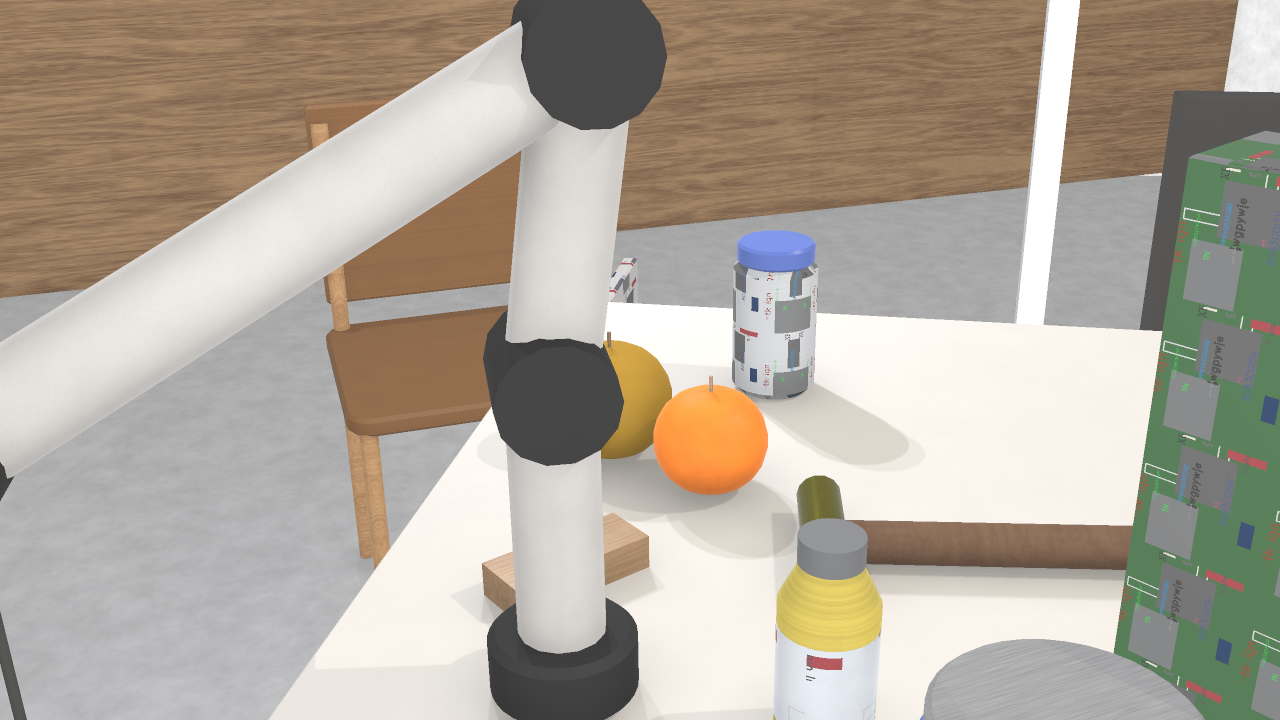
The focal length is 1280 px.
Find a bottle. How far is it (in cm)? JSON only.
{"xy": [828, 628], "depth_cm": 54.6}
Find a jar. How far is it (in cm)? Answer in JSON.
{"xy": [774, 314], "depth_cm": 91.2}
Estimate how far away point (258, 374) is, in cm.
323.5
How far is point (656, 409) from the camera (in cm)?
83.0
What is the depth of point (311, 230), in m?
0.473
